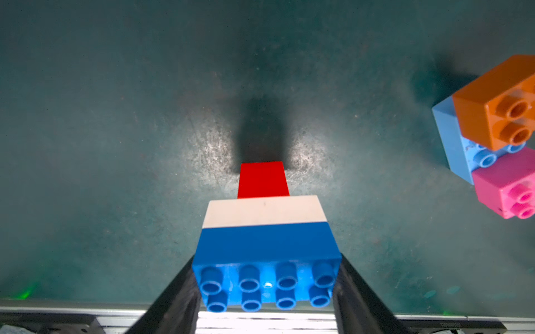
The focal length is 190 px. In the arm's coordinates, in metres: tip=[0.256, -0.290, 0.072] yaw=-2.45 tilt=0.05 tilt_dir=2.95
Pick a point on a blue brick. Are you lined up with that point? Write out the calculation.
Blue brick: pixel (288, 252)
Going straight down, the gripper lands at: (265, 269)
Error right in the image: about 0.010 m
Error up in the image: about 0.023 m
Image right, in the arm's axes = (cos(yaw), sin(yaw)) = (cos(-2.45), sin(-2.45)) = (-0.770, -0.638)
Image up, in the arm's axes = (-sin(yaw), cos(yaw)) = (0.638, -0.770)
Move = error right * image right + error up * image up = 0.010 * (-0.770, -0.638) + 0.023 * (0.638, -0.770) = (0.007, -0.024) m
Goal = tip + move = (0.256, -0.290) + (0.007, -0.024) = (0.263, -0.314) m
Length of the move = sqrt(0.007^2 + (-0.024)^2) = 0.025 m
Lined up (within 0.02 m)? 0.025 >= 0.02, so no
